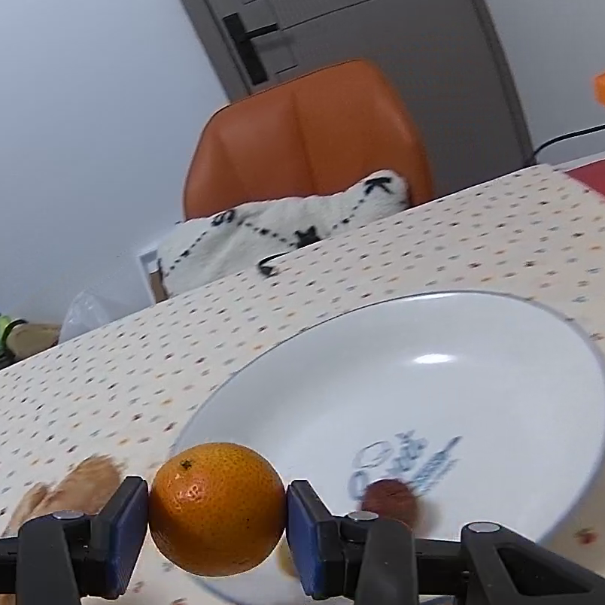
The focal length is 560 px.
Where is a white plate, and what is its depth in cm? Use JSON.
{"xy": [481, 399], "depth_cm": 24.9}
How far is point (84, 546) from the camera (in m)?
0.098
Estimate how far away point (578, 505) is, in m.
0.144
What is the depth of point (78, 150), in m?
1.702
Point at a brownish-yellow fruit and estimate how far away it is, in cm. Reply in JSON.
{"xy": [218, 505], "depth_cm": 12.6}
